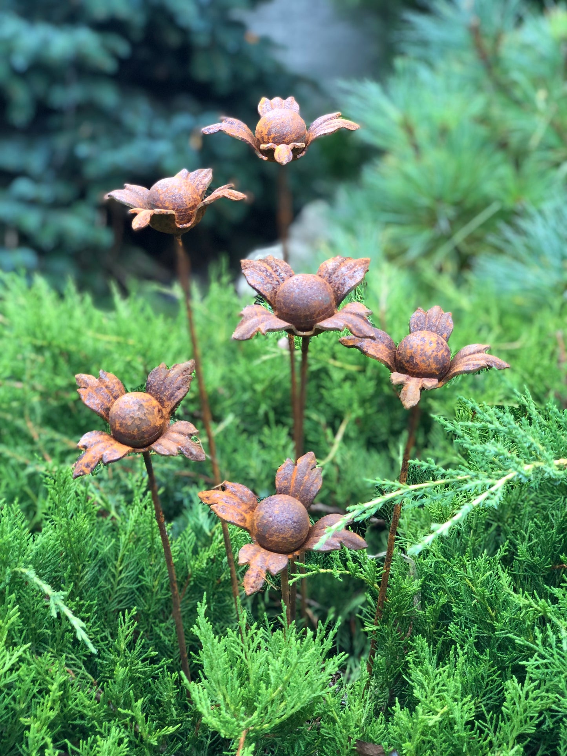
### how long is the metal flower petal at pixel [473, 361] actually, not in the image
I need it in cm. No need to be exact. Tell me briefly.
Estimated 4 centimeters.

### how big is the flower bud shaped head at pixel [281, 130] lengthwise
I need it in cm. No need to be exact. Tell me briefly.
Best guess, 9 centimeters.

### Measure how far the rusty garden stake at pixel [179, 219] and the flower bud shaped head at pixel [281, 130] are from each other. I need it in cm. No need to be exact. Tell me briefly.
Straight line: 8 centimeters.

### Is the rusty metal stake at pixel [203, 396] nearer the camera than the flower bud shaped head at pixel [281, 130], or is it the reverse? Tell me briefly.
Looks like the flower bud shaped head.

